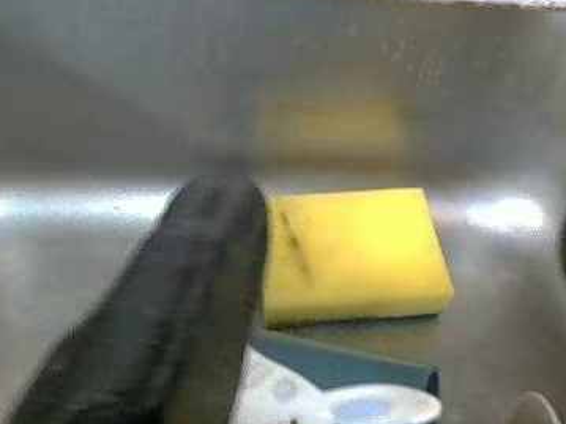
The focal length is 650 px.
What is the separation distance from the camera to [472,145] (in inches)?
13.41

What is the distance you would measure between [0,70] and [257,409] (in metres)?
0.182

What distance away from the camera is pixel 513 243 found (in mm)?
354

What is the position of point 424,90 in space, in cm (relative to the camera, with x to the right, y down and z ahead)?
(7.2, -6.1, 31.3)

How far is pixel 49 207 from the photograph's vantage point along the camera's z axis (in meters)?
0.333

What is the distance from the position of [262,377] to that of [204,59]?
147mm

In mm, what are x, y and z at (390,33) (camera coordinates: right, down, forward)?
(50, -83, 288)

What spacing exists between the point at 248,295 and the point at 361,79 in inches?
9.20

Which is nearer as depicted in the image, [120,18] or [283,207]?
[120,18]

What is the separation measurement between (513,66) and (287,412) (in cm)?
19.7

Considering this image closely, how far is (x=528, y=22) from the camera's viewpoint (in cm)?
28.4

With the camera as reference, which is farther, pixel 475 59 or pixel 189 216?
pixel 475 59

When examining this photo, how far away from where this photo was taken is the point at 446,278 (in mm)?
321

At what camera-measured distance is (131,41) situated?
11.28 inches

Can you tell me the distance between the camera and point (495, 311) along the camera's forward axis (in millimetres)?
336

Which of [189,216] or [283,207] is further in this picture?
[283,207]

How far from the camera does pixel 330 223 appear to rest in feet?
1.087
